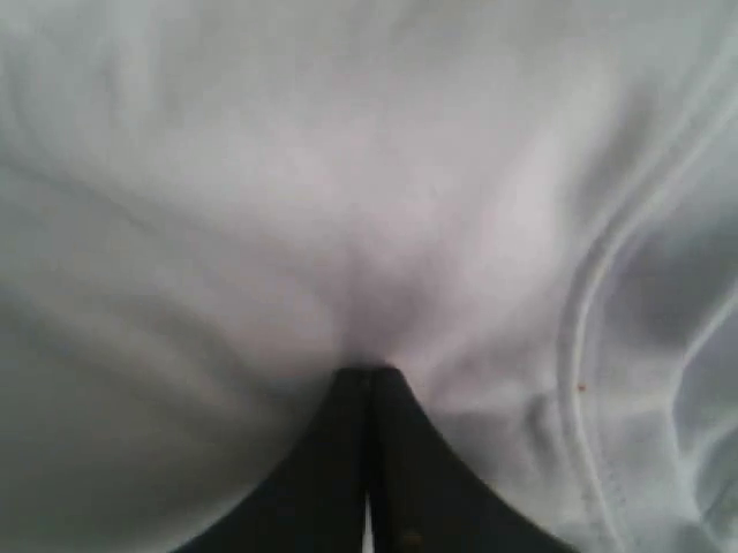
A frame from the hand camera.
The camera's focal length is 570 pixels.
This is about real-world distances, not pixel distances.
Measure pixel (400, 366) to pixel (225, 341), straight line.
roughly 3.4 cm
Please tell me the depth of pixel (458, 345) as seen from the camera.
roughly 11.1 cm
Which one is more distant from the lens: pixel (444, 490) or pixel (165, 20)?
pixel (165, 20)
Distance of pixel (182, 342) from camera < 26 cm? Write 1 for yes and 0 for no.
1
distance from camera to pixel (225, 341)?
roughly 10.8 cm
